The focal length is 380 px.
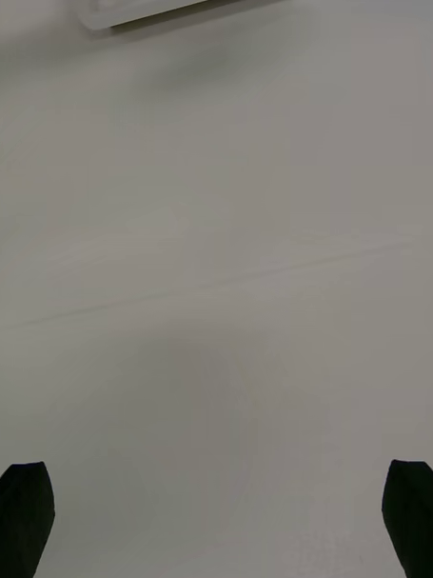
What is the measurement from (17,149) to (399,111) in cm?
52.0

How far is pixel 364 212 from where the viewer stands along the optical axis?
41.7 cm

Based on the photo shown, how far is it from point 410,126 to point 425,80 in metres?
0.081

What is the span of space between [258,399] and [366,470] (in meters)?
0.108

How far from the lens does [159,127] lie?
510mm

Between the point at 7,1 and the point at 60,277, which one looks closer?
the point at 60,277

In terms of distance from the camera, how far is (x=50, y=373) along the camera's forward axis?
0.390m

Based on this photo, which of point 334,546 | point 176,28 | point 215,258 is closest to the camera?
point 334,546

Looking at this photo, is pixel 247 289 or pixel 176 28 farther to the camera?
pixel 176 28

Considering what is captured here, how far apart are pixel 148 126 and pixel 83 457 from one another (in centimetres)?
42.0

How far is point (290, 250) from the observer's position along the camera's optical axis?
1.345 ft

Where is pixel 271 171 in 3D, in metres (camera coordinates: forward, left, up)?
(0.455, -0.067, 0.142)

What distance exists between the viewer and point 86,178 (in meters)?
0.491

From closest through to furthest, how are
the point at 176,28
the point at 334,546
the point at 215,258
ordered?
the point at 334,546, the point at 215,258, the point at 176,28

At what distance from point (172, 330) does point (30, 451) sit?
0.182 meters

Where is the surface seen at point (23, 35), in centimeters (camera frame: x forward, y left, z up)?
(64.5, 34.0, 44.7)

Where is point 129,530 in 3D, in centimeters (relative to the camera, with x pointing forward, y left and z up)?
(32.4, 7.6, -21.3)

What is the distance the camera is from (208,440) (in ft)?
1.132

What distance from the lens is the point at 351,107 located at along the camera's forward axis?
1.568 feet

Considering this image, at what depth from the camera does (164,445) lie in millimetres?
348

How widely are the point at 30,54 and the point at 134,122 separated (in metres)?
0.276

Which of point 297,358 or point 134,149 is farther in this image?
point 134,149

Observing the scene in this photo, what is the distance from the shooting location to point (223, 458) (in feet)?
1.107
